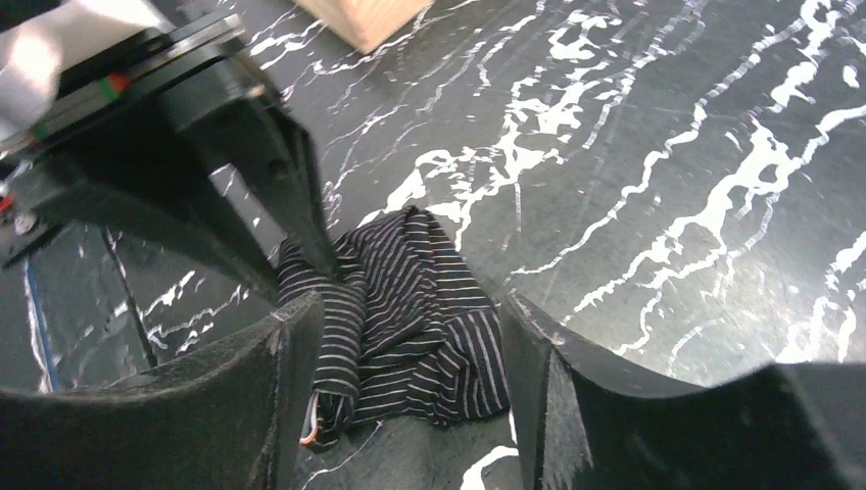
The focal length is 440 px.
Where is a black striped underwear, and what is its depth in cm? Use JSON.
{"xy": [410, 354], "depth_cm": 20.9}
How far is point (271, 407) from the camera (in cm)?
9.9
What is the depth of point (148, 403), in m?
0.06
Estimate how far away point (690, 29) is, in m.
0.26
